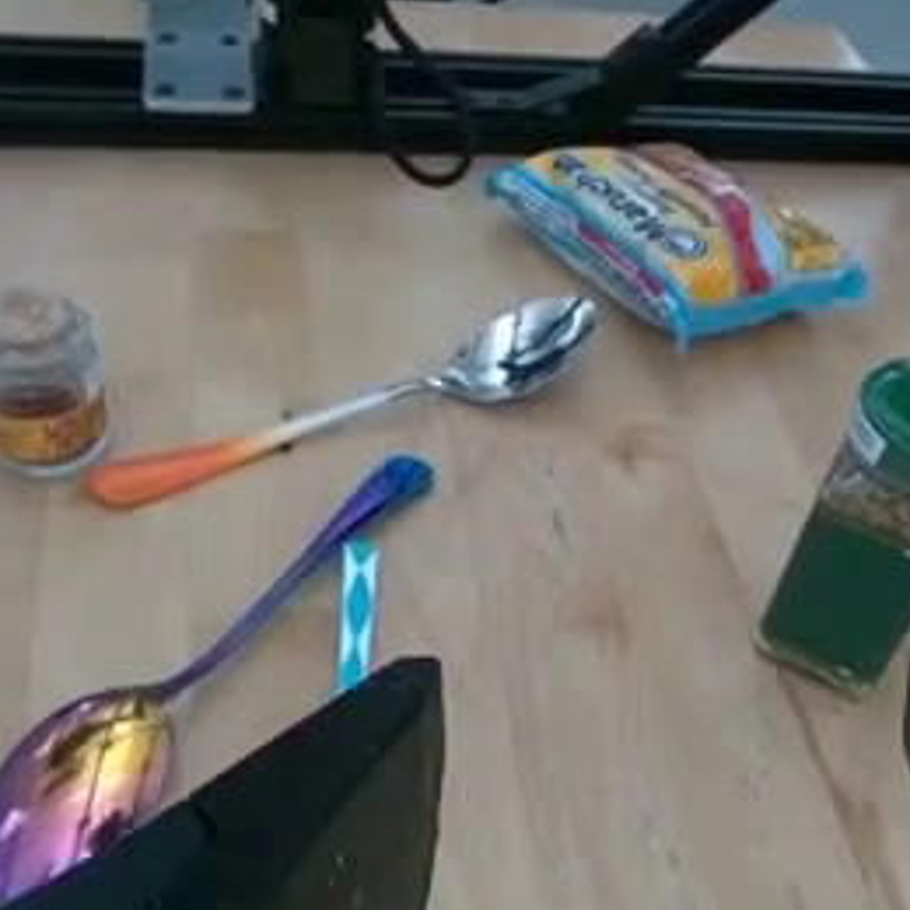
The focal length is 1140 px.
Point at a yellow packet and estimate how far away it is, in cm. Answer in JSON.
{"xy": [684, 229], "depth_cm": 47.6}
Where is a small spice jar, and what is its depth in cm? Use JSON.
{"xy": [36, 379], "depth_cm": 36.4}
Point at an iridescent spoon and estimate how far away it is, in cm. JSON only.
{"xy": [78, 789], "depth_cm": 30.2}
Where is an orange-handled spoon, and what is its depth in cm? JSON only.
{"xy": [365, 407], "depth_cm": 43.0}
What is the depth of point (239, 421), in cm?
42.1
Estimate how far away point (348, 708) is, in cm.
9.2
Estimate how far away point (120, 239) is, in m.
0.485
